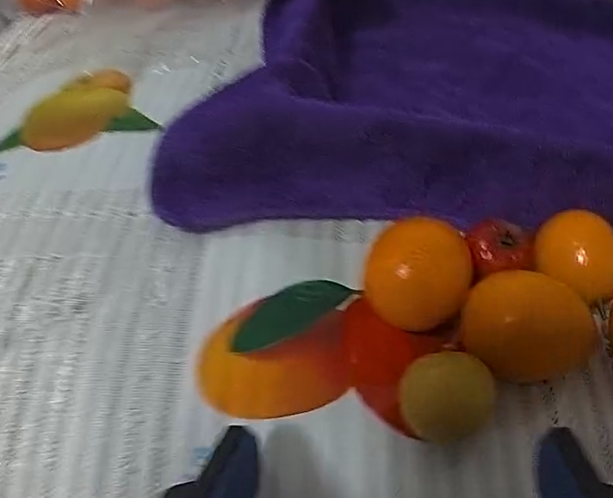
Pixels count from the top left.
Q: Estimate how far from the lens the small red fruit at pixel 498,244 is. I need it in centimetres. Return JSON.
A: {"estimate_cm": 15.5}
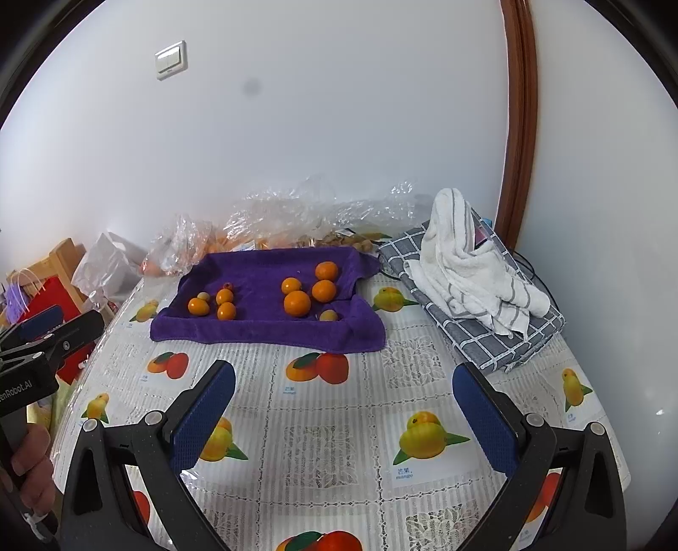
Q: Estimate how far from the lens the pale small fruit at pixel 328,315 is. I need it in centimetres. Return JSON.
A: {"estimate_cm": 37.8}
